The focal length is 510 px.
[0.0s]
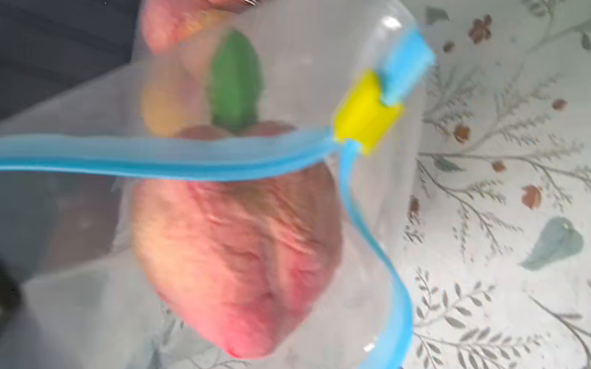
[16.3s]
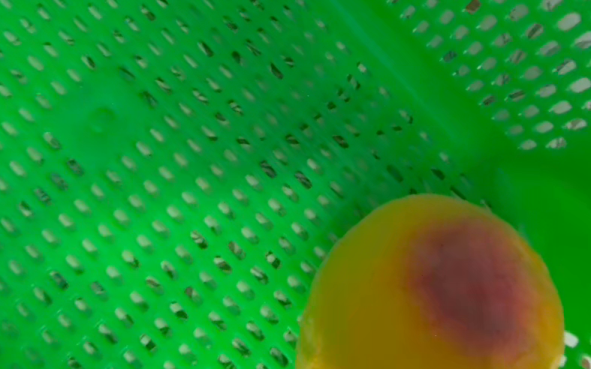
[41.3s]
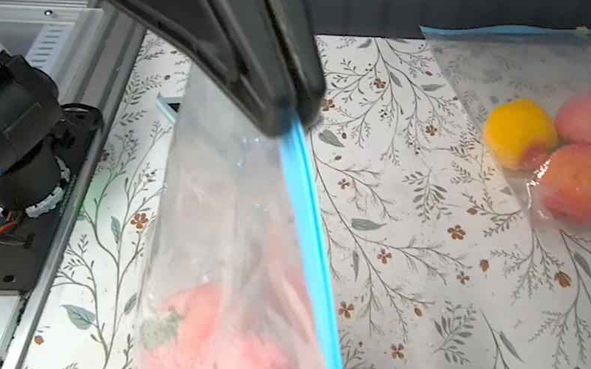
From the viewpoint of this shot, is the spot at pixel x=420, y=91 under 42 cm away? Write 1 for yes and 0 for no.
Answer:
0
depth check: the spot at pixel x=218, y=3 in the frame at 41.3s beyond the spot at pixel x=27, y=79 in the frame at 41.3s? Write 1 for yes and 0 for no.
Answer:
0
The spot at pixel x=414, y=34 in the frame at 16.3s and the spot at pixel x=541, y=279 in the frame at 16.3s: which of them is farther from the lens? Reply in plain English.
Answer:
Comparing the spot at pixel x=414, y=34 in the frame at 16.3s with the spot at pixel x=541, y=279 in the frame at 16.3s, the object at greater depth is the spot at pixel x=414, y=34 in the frame at 16.3s.
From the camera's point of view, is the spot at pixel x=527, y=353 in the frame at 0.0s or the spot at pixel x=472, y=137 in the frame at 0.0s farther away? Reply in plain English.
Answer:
Given the spot at pixel x=472, y=137 in the frame at 0.0s and the spot at pixel x=527, y=353 in the frame at 0.0s, the farther one from the lens is the spot at pixel x=472, y=137 in the frame at 0.0s.
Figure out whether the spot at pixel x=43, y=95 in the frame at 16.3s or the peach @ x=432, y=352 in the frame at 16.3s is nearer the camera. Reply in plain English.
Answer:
Between the spot at pixel x=43, y=95 in the frame at 16.3s and the peach @ x=432, y=352 in the frame at 16.3s, the nearer to the camera turns out to be the peach @ x=432, y=352 in the frame at 16.3s.
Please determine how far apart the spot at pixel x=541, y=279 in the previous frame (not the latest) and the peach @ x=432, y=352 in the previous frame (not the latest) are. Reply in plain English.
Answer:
The straight-line distance between the spot at pixel x=541, y=279 in the previous frame (not the latest) and the peach @ x=432, y=352 in the previous frame (not the latest) is 3.4 cm.
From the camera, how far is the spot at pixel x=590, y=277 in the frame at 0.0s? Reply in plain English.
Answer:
Measured from the camera, the spot at pixel x=590, y=277 in the frame at 0.0s is 22.6 cm away.
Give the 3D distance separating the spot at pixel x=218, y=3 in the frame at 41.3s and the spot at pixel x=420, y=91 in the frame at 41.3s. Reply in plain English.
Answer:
The straight-line distance between the spot at pixel x=218, y=3 in the frame at 41.3s and the spot at pixel x=420, y=91 in the frame at 41.3s is 56.5 cm.
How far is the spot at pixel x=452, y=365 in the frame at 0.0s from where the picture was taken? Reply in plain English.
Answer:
The spot at pixel x=452, y=365 in the frame at 0.0s appears at a camera distance of 27.8 cm.
